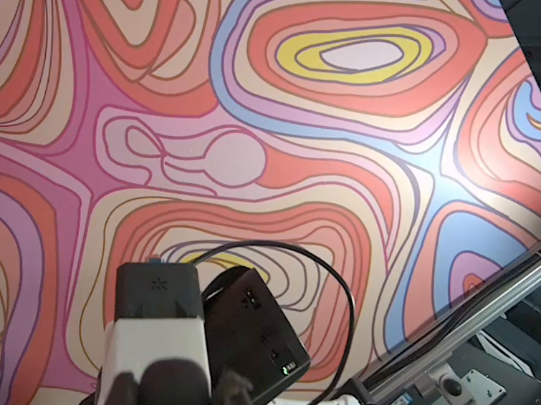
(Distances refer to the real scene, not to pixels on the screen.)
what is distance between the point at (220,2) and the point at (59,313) 0.495m.
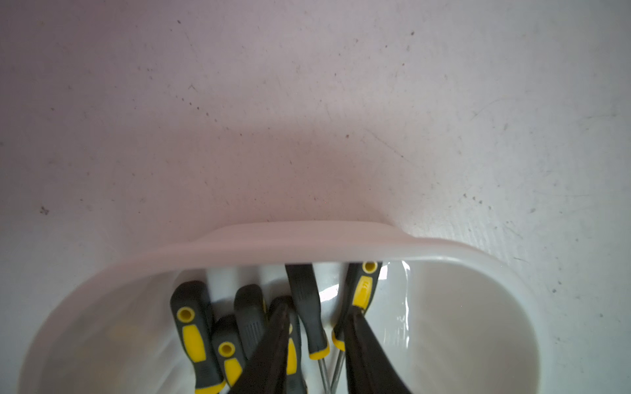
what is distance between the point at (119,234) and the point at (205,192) 0.051m.
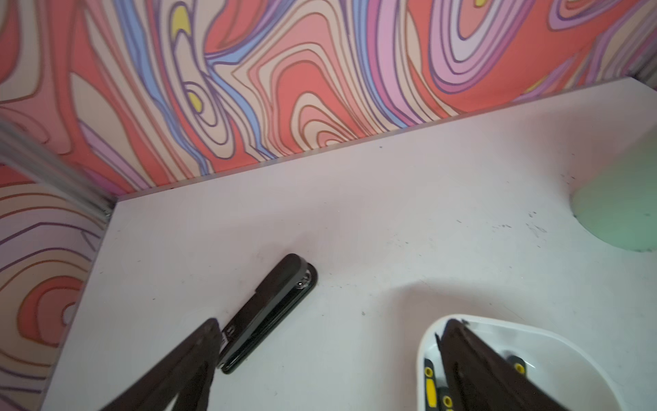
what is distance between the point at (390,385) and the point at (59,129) 0.592m.
